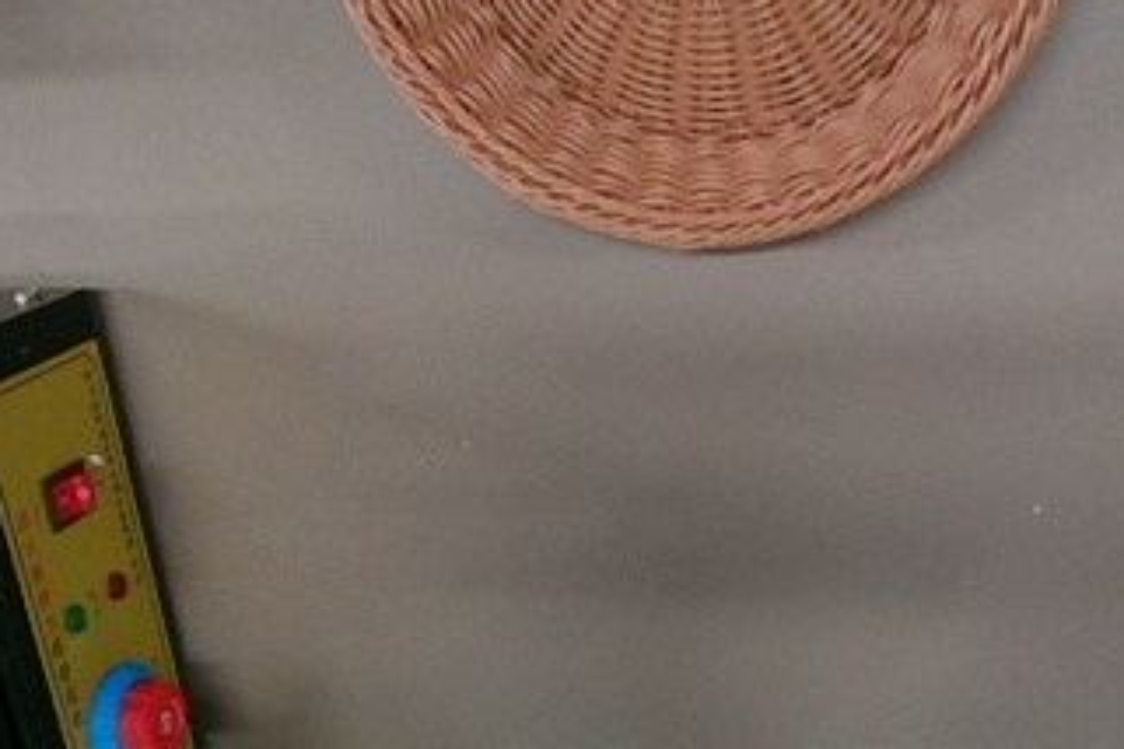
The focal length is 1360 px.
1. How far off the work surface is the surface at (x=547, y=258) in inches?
0.0
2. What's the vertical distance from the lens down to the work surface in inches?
23.8
